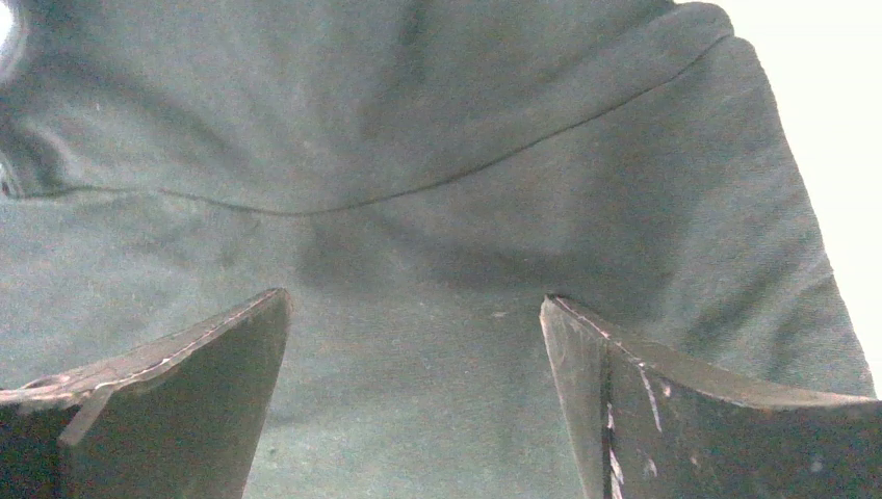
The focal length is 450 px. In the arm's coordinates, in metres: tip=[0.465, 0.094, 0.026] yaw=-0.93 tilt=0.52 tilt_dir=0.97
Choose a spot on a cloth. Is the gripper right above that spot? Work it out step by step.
Cloth: at (416, 209)
Going straight down, the gripper lands at: (427, 281)
Offset right in the picture ~ -0.004 m
Offset up in the picture ~ 0.027 m
Picture right, in the arm's axes = (cos(yaw), sin(yaw)) = (cos(-0.93), sin(-0.93)) = (0.598, -0.802)
Picture up, in the arm's axes = (-sin(yaw), cos(yaw)) = (0.802, 0.598)
Move = offset right * picture right + offset up * picture up = -0.004 * (0.598, -0.802) + 0.027 * (0.802, 0.598) = (0.019, 0.019) m
Target = tip + move = (0.465, 0.094) + (0.019, 0.019) = (0.484, 0.113) m
Length of the move = sqrt(0.019**2 + 0.019**2) = 0.027 m
Lined up (within 0.02 m)? 0.027 >= 0.02, so no
